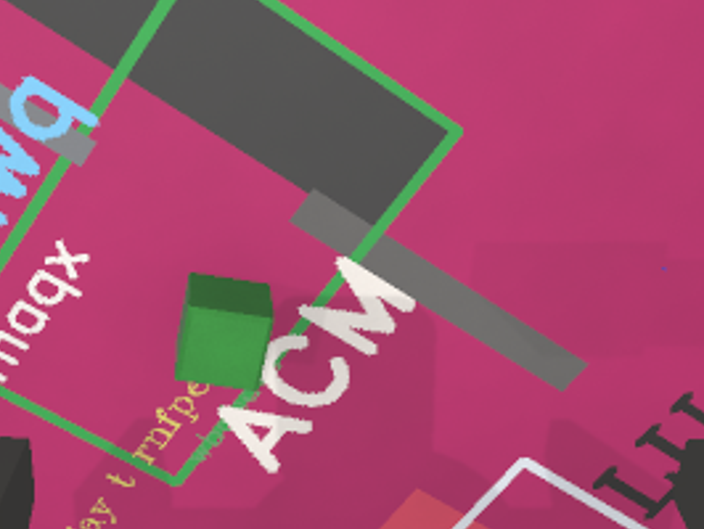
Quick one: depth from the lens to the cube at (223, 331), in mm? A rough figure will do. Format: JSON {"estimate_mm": 260}
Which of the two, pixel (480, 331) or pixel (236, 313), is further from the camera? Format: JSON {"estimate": "pixel (480, 331)"}
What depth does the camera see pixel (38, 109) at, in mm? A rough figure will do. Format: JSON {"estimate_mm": 250}
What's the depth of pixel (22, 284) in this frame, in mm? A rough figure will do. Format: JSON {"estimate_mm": 271}
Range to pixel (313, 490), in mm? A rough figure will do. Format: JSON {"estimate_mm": 316}
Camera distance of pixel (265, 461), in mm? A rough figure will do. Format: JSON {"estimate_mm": 309}
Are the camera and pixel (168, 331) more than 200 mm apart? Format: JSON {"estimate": true}
